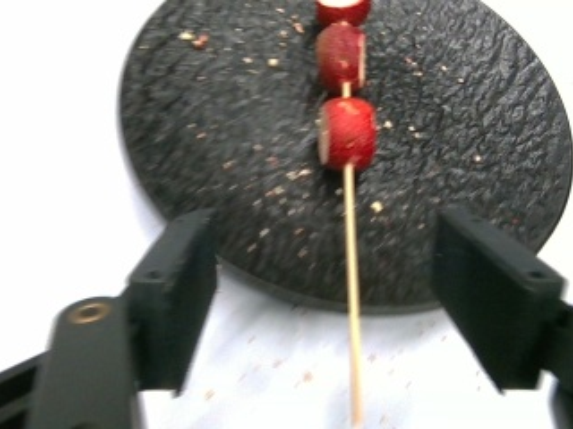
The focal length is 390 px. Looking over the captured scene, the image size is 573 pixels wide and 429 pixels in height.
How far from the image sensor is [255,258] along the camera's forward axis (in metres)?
0.142

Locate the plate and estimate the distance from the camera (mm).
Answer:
(457, 115), 195 mm

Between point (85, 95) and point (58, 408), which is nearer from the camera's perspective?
point (58, 408)

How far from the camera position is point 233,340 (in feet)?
0.488

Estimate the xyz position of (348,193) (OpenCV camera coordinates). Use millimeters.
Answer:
(25, -8, 158)

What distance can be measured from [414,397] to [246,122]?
0.135 meters

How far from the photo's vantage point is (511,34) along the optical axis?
208 mm

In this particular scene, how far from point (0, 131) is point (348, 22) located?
0.583ft

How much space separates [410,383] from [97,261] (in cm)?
13.3

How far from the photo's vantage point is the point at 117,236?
16.2 centimetres

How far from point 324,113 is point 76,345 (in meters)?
0.130

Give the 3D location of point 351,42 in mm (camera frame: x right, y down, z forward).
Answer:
(30, -80, 180)

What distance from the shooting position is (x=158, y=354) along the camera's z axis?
72 mm

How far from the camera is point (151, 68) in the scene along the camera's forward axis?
176 millimetres

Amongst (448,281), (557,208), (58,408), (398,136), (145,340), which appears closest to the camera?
(58,408)

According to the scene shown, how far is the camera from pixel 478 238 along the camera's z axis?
8.3cm

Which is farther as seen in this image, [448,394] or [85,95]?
[85,95]

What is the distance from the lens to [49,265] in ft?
0.505
